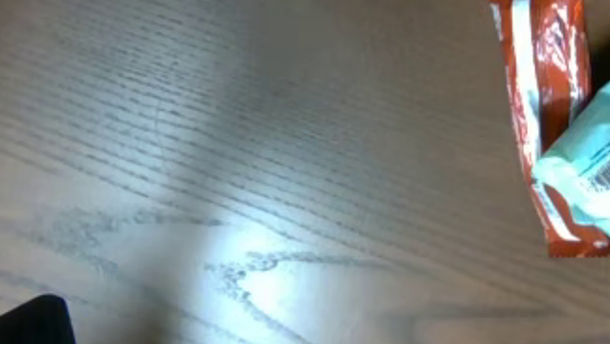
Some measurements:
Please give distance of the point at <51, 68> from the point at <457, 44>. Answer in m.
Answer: ~0.210 m
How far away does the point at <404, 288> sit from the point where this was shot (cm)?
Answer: ~38.1 cm
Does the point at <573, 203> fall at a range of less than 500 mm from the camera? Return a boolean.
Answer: True
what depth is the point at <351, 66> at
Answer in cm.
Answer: ~31.9 cm
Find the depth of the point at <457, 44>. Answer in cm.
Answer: ~31.3 cm
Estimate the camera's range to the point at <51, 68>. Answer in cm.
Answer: ~32.1 cm
